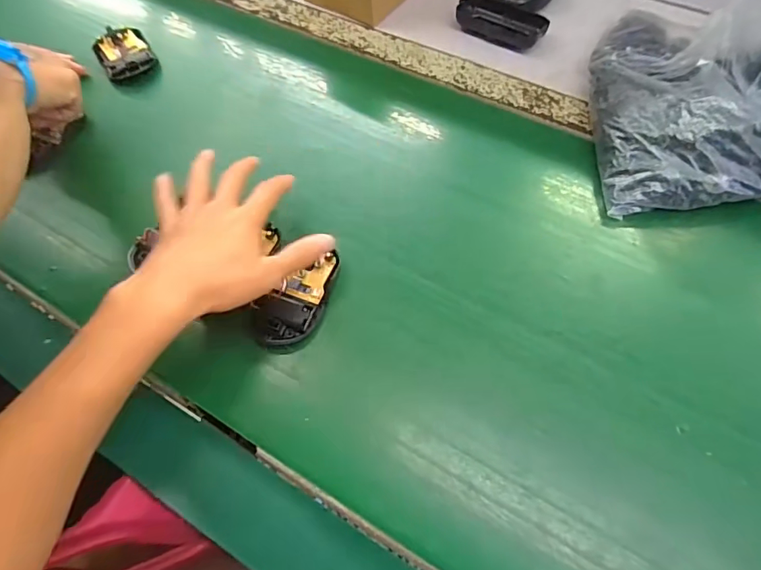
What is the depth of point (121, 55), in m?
0.53
